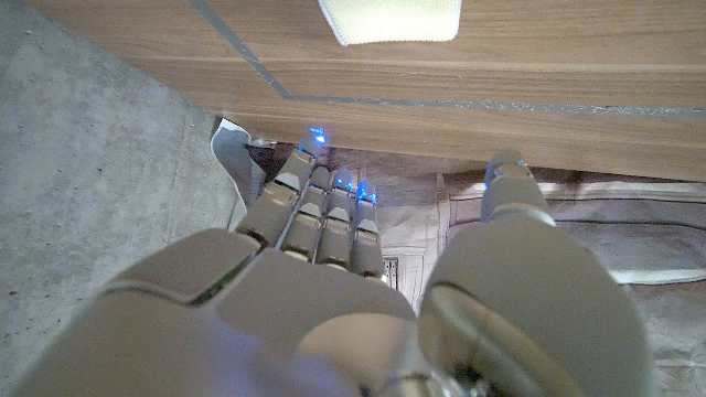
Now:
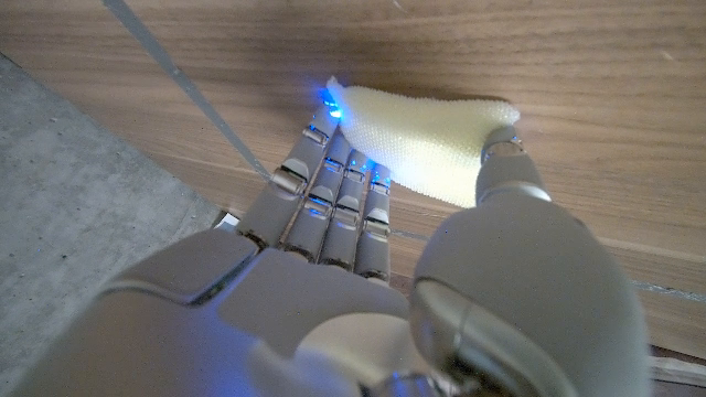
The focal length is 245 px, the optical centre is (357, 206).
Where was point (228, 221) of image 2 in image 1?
[226, 126]
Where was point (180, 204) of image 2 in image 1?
[176, 113]
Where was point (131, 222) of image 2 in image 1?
[141, 134]
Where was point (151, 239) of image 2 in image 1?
[163, 150]
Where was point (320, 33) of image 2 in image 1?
out of view
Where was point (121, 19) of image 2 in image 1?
out of view
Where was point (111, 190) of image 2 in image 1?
[111, 104]
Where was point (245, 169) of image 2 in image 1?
[232, 57]
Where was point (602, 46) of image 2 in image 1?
out of view
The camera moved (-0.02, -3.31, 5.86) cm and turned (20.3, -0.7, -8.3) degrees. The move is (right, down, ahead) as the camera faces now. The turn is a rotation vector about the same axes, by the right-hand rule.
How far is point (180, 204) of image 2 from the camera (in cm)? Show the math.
In image 1: (176, 113)
Lens distortion: small, but non-square pixels can throw off triangulation
Estimated depth ≈ 44.2 cm
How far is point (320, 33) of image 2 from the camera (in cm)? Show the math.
In image 1: out of view, so can't triangulate
Estimated depth ≈ 12.0 cm
